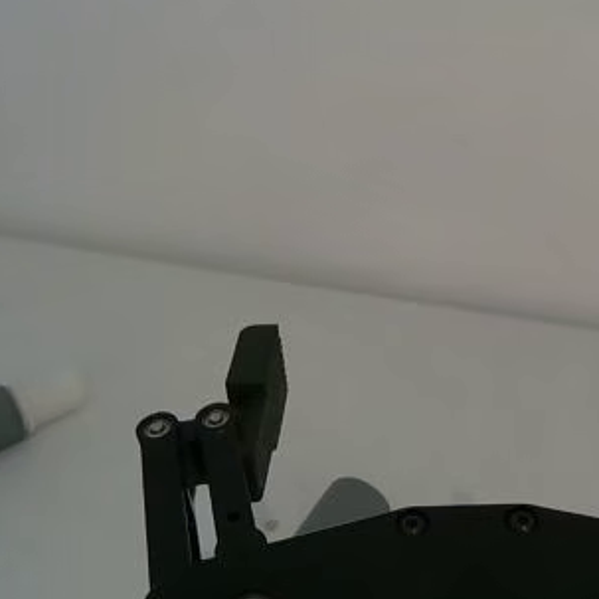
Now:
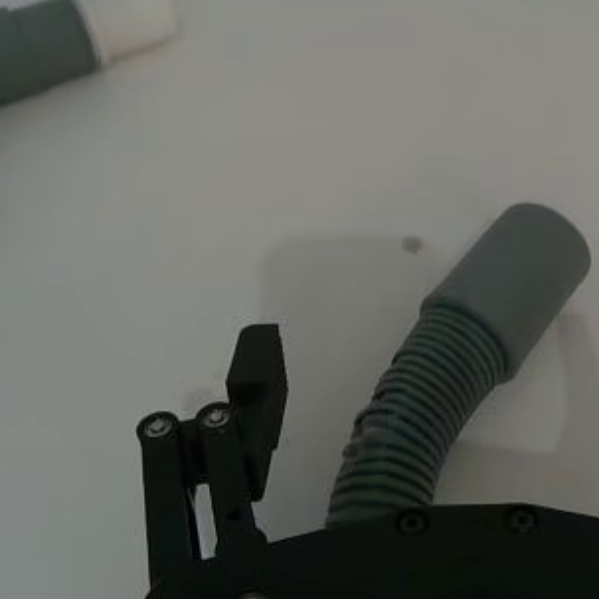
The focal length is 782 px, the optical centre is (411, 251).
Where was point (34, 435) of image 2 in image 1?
out of view
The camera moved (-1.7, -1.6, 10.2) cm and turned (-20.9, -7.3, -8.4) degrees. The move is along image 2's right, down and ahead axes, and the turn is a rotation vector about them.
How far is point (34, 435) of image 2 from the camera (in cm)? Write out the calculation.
Same point in image 1: out of view, so can't triangulate
Depth by eye: about 21.4 cm
